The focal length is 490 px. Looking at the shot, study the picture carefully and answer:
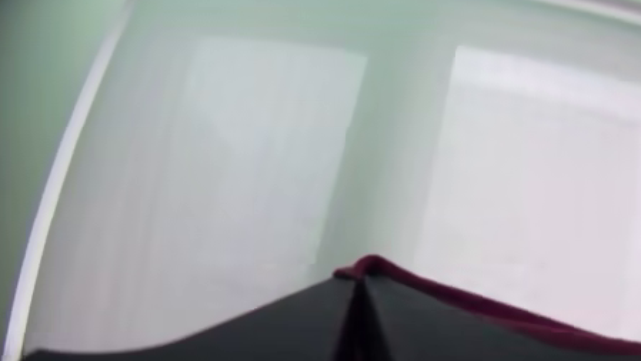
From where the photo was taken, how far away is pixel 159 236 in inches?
28.56

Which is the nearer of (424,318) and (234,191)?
(424,318)

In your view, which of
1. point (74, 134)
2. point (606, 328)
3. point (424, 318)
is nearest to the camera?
point (424, 318)

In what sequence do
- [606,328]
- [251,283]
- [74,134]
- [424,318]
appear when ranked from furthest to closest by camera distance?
[74,134] → [251,283] → [606,328] → [424,318]

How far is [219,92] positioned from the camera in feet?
2.53

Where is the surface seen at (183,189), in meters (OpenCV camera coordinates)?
(-0.211, 0.014, 0.738)

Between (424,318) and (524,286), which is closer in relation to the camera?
(424,318)

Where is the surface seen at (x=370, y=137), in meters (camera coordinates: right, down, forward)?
(0.071, -0.061, 0.695)

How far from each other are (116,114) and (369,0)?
1.555 feet

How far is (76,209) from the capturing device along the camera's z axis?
773 millimetres

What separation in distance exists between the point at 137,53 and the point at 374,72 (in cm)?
43.7

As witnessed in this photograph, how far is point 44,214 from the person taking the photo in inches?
30.61

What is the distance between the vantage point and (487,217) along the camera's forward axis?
24.78 inches

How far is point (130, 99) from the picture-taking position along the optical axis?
80.9 centimetres

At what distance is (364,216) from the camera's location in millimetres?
667

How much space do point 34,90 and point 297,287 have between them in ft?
2.18

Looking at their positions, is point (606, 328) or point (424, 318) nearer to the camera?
point (424, 318)

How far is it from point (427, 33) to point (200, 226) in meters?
0.45

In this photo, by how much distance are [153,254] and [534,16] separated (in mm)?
699

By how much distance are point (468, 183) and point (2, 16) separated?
43.72 inches

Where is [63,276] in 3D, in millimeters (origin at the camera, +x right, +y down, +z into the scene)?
(-436, 165, 744)

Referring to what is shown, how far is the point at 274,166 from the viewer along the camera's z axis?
2.348 feet

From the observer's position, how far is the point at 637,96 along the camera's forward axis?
0.62m
